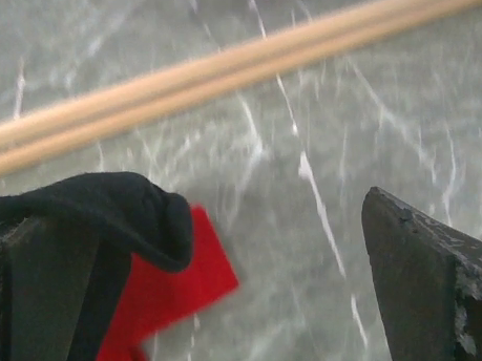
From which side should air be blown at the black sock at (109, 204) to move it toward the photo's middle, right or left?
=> Left.
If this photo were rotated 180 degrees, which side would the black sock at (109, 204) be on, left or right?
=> Right.
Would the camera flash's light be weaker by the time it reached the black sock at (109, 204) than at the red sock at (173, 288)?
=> No.
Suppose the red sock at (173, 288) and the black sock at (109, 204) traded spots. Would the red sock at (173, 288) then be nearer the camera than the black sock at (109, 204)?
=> Yes.
